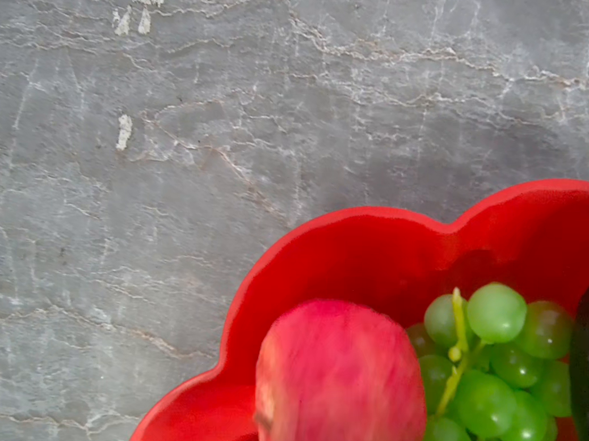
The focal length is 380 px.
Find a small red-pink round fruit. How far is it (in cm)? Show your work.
Pixel: (341, 407)
Opposite edges: (255, 399), (424, 399)
Size in pixels = 424 - 255 = 169 px
Physical size: about 4.8 cm
Distance = focal length * physical size / size in pixels = 380 * 4.8 / 169 = 10.8 cm
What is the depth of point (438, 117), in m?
0.174
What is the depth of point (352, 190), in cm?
17.7
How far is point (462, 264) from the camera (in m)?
0.143
